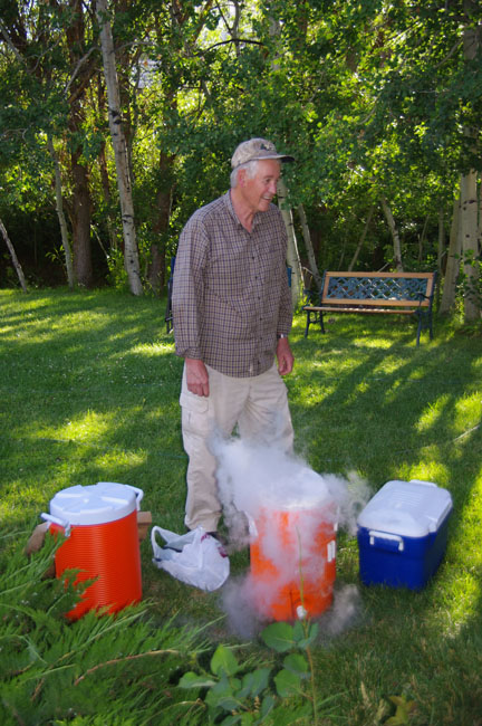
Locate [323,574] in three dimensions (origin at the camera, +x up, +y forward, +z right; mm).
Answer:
(-800, 2387, 310)

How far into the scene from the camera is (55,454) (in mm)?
4266

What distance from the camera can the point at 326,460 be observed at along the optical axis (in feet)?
13.2

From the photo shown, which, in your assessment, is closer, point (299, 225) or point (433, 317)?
point (433, 317)

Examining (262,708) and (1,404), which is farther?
(1,404)

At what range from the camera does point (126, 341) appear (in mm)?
7848

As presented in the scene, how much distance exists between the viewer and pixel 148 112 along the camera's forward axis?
11.3 meters

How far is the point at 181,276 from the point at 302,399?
9.65 feet

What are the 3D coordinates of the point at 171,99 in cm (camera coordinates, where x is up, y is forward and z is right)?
(486, 1168, -129)

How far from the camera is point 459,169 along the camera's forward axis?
7.36 metres

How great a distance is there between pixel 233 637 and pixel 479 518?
1.49m

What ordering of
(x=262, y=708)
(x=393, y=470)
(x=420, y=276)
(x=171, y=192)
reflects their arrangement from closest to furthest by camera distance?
(x=262, y=708)
(x=393, y=470)
(x=420, y=276)
(x=171, y=192)

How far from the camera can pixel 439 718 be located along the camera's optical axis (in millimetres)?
1931

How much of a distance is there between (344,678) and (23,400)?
4.15m

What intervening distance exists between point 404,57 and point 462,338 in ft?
11.0

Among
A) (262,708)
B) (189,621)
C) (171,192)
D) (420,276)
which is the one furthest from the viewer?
(171,192)

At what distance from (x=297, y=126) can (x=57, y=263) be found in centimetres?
1134

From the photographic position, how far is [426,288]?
822cm

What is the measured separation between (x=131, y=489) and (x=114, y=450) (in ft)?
6.39

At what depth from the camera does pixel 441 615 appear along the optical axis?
243 cm

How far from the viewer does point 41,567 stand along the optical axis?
49.3 inches

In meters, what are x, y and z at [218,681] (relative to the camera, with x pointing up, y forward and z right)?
(-0.57, 1.12, -0.04)

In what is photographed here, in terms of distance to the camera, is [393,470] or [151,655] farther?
[393,470]
